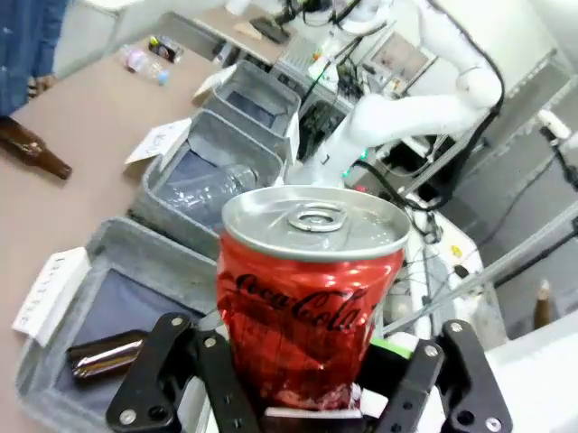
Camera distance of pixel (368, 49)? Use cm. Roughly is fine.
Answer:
I'd say 233 cm.
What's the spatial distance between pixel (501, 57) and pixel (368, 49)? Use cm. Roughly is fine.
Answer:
About 149 cm apart.
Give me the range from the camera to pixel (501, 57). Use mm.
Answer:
Roughly 2460 mm from the viewpoint.
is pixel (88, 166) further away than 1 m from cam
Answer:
Nope
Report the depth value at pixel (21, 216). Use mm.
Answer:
It's roughly 380 mm from the lens.
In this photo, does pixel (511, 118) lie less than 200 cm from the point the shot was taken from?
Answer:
Nope
